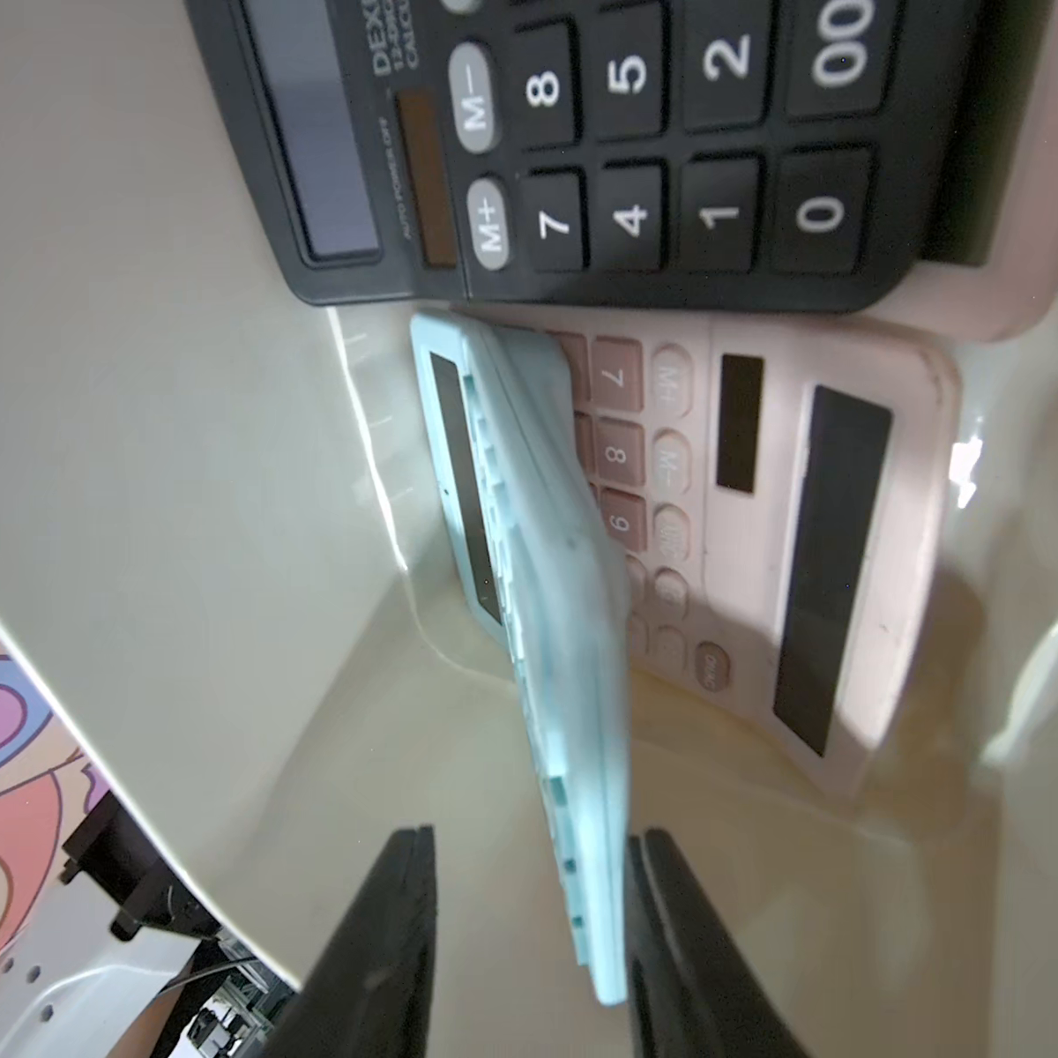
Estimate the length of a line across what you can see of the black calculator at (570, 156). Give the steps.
True size ≈ 14.6 cm
Edges: (236, 156), (943, 156)
Apparent size = 943 - 236 = 707 px
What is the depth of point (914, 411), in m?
0.115
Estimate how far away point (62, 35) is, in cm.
11.8
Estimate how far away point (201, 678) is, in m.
0.168
